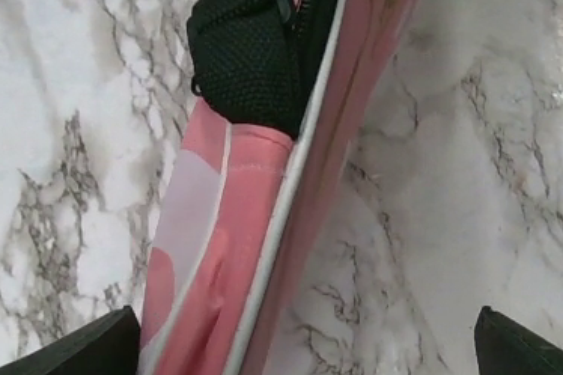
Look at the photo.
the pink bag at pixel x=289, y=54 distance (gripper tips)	6.6 centimeters
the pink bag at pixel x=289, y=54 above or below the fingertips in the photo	above
